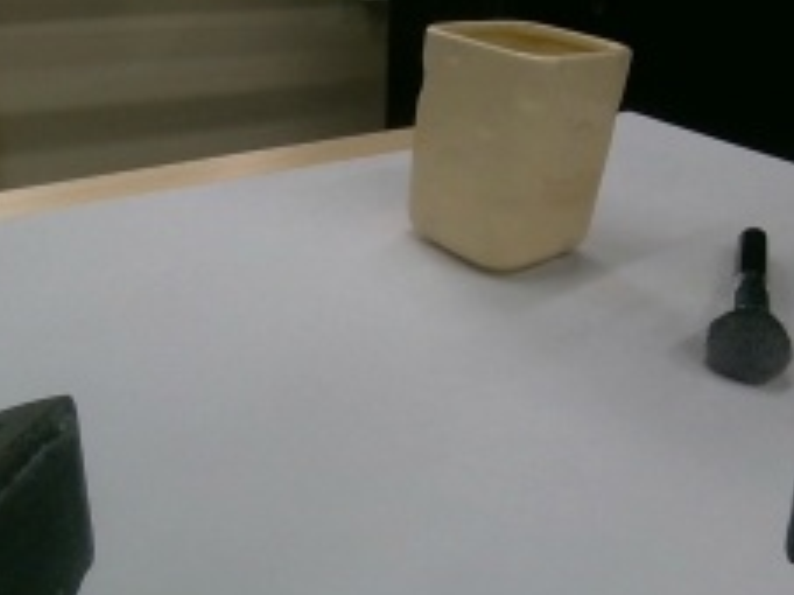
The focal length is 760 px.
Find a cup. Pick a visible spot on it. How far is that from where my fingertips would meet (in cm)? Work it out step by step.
Where the fingertips would meet: at (429, 426), depth ≈ 11.4 cm
Cup: at (519, 138), depth ≈ 34.9 cm
Ahead = object depth − fingertip depth = 34.9 − 11.4 = 23.5 cm
Right of the fingertips ≈ 6.1 cm
Down from the fingertips ≈ -11.7 cm
Total distance = √(ahead² + right² + down²) = √(23.5² + 6.1² + (-11.7)²) = 27.0 cm
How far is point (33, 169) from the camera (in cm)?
147.1
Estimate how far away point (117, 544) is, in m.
0.224
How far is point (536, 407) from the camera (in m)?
0.299
